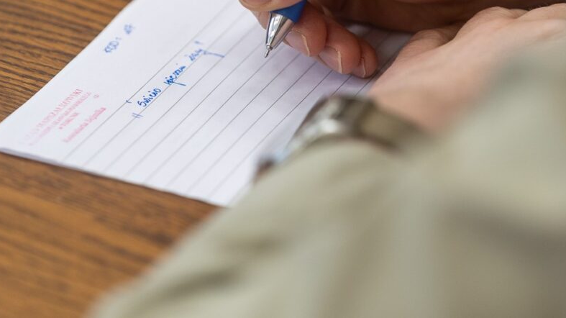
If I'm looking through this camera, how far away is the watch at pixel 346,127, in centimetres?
43.3 cm
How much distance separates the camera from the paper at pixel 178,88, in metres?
0.561 m
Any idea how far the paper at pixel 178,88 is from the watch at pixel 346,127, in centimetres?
14.5 cm
